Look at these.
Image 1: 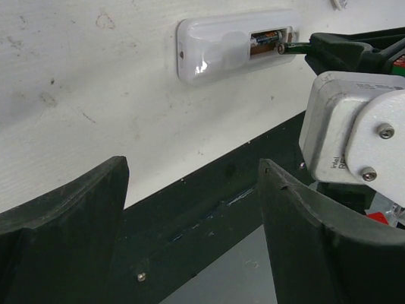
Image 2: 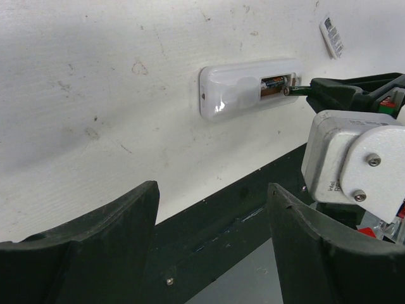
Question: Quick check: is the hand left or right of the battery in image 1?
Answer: left

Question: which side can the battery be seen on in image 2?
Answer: right

